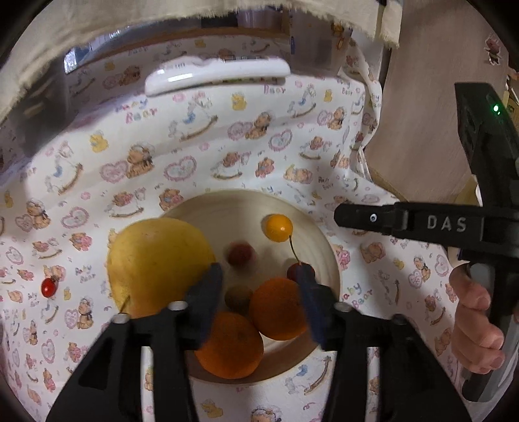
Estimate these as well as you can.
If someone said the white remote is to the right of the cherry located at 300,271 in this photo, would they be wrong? Yes
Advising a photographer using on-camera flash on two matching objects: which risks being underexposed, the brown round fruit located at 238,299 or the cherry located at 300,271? The brown round fruit
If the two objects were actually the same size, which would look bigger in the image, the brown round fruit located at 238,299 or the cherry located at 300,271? The cherry
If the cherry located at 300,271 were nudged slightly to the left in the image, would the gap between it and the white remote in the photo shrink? Yes
